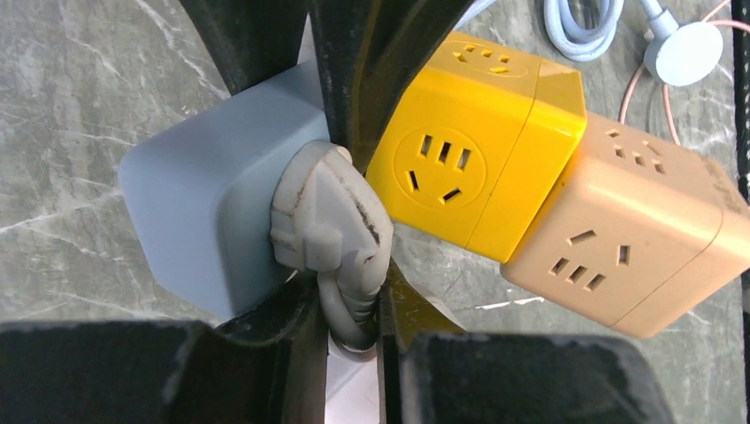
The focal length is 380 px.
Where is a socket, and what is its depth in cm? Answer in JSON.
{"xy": [633, 246], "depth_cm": 11.6}
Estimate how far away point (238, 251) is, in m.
0.080
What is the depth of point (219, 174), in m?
0.071
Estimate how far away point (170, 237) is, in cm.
7.8
